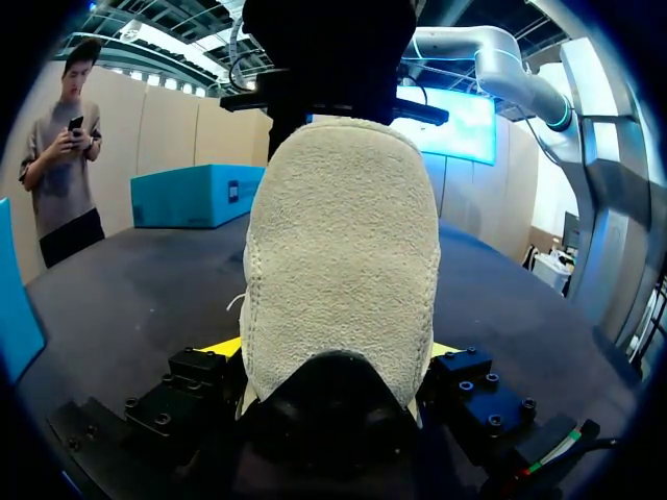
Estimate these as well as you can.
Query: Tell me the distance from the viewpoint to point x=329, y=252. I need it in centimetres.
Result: 7.2 centimetres, roughly.
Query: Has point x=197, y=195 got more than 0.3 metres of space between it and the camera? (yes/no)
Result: Yes.
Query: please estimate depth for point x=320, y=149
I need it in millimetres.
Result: That's 72 millimetres.
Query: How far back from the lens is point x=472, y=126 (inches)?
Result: Maybe 54.9 inches.
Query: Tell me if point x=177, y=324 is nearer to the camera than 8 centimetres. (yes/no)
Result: No.
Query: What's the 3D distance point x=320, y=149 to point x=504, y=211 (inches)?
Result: That's roughly 105.9 inches.
